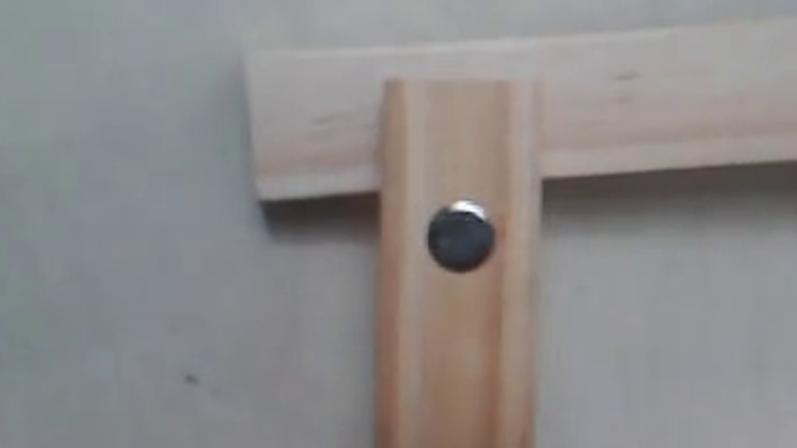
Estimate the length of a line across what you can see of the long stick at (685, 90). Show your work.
Actual size ≈ 1.6 cm
Edges: (681, 30), (691, 166)
Size in pixels = √((691 - 681)² + (166 - 30)²) = 136 px
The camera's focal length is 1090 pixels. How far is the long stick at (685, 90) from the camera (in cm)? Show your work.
Depth = focal length · actual size / size in pixels = 1090 · 1.6 / 136 = 12.8 cm
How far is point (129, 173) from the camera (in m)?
0.131
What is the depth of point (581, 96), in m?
0.127
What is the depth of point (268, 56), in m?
0.124
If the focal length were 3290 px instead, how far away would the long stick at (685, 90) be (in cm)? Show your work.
Depth = focal length · actual size / size in pixels = 3290 · 1.6 / 136 = 38.7 cm
